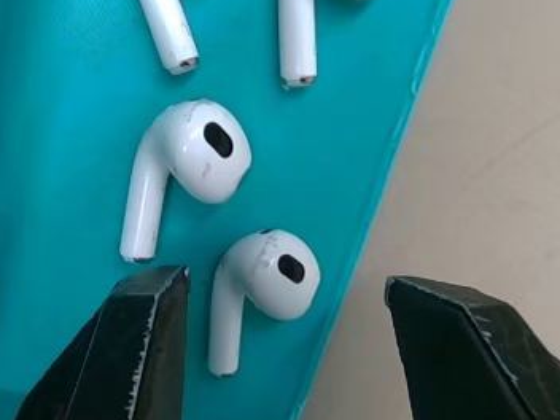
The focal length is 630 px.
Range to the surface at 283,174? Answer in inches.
The camera is 5 in from the surface at 283,174.

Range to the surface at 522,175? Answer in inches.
The camera is 5 in from the surface at 522,175.

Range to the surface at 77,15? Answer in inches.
The camera is 4 in from the surface at 77,15.

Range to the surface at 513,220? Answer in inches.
The camera is 5 in from the surface at 513,220.

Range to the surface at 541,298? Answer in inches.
The camera is 5 in from the surface at 541,298.

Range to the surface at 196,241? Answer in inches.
The camera is 5 in from the surface at 196,241.

